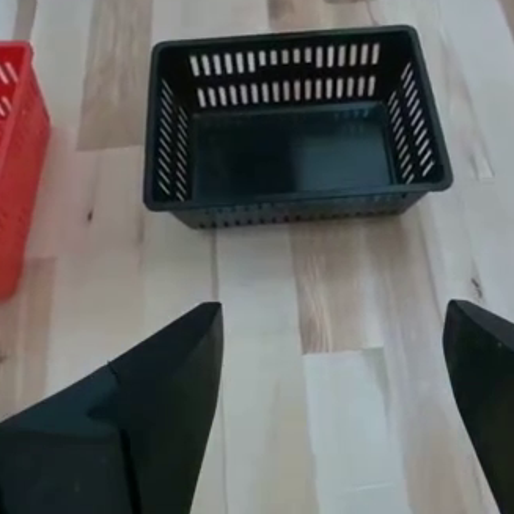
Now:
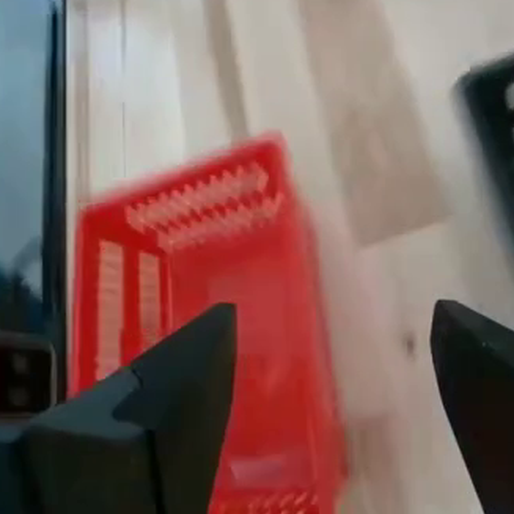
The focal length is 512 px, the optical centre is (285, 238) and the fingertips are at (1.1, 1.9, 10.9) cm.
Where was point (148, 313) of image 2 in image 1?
out of view
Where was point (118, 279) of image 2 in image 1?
out of view
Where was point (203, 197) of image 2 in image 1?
out of view
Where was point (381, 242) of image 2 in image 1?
[94, 150]
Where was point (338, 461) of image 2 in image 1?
[11, 281]
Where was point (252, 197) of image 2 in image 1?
[3, 88]
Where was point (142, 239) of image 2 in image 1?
out of view
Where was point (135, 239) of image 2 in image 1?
out of view
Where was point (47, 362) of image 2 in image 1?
out of view
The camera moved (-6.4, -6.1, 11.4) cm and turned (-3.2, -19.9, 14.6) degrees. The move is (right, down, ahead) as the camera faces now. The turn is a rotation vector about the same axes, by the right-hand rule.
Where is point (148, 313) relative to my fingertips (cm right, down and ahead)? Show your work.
Match in image 1: out of view, so can't triangulate
Estimated depth ≈ 27.1 cm
Right of the camera = (x - centre x) × depth / focal length = (148 - 285) × 27.1 / 512 = -7.3 cm
Down from the camera = (y - centre y) × depth / focal length = (313 - 238) × 27.1 / 512 = 4.0 cm
From the fingertips = (right, down, depth) - fingertips = (-7.3, 4.0, 27.1) - (1.1, 1.9, 10.9) = (-8.4, 2.1, 16.2) cm
Would closing now pinch that exact spot? no
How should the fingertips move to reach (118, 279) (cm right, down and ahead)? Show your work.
Match in image 1: out of view, so can't triangulate
Estimated depth ≈ 26.1 cm
Right of the camera = (x - centre x) × depth / focal length = (118 - 285) × 26.1 / 512 = -8.5 cm
Down from the camera = (y - centre y) × depth / focal length = (279 - 238) × 26.1 / 512 = 2.1 cm
From the fingertips = (right, down, depth) - fingertips = (-8.5, 2.1, 26.1) - (1.1, 1.9, 10.9) = (-9.6, 0.2, 15.2) cm
Would closing now pinch that exact spot? no
